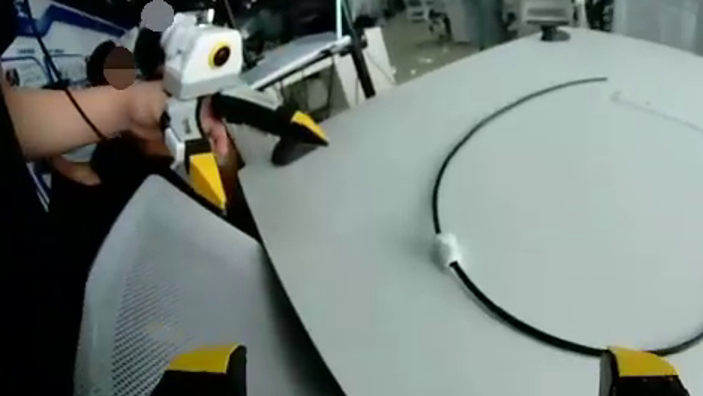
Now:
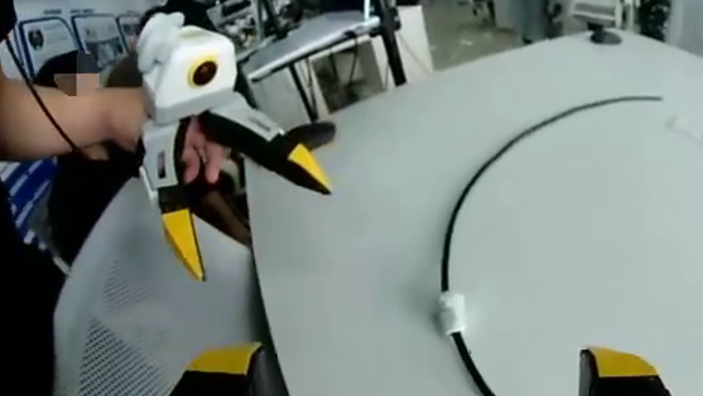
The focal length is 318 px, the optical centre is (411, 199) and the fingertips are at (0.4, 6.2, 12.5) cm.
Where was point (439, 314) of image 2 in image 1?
[437, 252]
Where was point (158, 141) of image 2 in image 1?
[181, 112]
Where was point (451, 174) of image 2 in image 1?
[429, 156]
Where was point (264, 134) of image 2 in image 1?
[269, 105]
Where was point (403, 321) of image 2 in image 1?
[404, 263]
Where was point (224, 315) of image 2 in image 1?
[241, 292]
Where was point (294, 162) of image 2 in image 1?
[296, 123]
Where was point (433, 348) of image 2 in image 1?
[435, 278]
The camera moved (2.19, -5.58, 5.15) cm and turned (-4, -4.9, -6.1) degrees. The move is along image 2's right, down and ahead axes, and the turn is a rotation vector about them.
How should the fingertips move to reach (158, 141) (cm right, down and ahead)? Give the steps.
In image 1: (181, 112)
Lens distortion: too large to triangulate
Depth ≈ 16.5 cm
Right of the camera ≈ -17.5 cm
Down from the camera ≈ -4.0 cm
Offset = (right, down, depth) - fingertips = (-17.5, -4.0, 16.5) - (0.4, 6.2, 12.5) = (-17.9, -10.2, 4.0) cm
Would closing now pinch that exact spot? no
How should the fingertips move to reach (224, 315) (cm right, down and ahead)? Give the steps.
In image 1: (241, 292)
Lens distortion: too large to triangulate
Depth ≈ 25.2 cm
Right of the camera ≈ -18.1 cm
Down from the camera ≈ 11.1 cm
Offset = (right, down, depth) - fingertips = (-18.1, 11.1, 25.2) - (0.4, 6.2, 12.5) = (-18.5, 4.9, 12.7) cm
Would closing now pinch that exact spot? no
